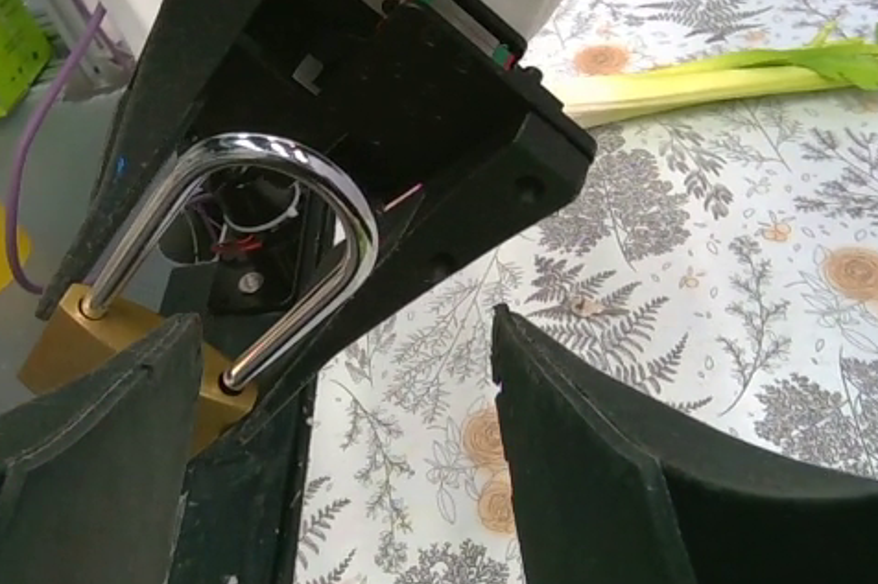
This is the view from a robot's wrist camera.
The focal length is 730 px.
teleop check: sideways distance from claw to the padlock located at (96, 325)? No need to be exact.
left 6 centimetres
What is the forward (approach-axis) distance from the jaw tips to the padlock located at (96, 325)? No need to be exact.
roughly 2 centimetres
